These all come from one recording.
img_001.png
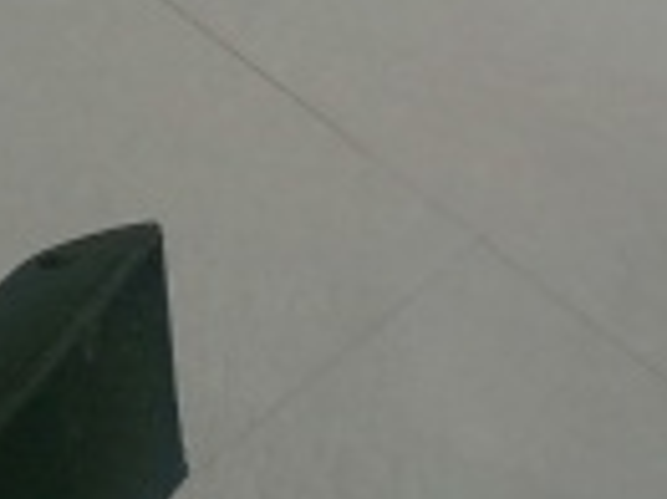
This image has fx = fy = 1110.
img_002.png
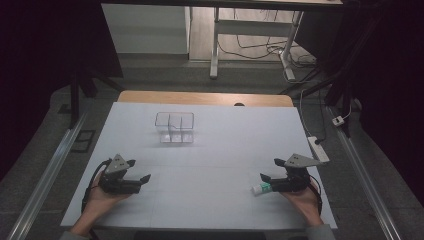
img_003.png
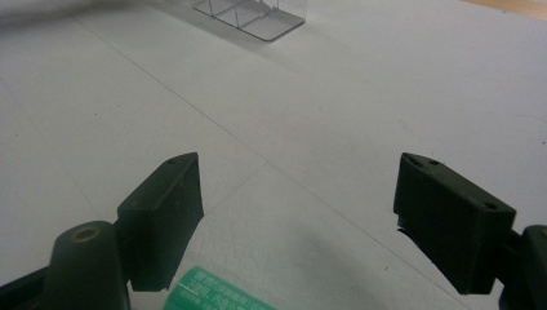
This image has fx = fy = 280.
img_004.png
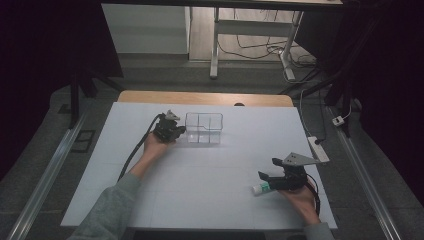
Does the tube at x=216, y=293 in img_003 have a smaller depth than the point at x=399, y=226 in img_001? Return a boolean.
true

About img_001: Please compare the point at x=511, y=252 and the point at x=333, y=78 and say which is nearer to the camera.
the point at x=511, y=252

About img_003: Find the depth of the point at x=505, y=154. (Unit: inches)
7.0 inches

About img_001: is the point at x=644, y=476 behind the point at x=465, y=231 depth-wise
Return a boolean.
false

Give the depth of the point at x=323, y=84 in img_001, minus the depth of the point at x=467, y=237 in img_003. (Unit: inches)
5.8 inches

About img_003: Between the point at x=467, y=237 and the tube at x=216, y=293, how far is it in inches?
3.4 inches

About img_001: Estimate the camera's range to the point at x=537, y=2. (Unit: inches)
8.8 inches

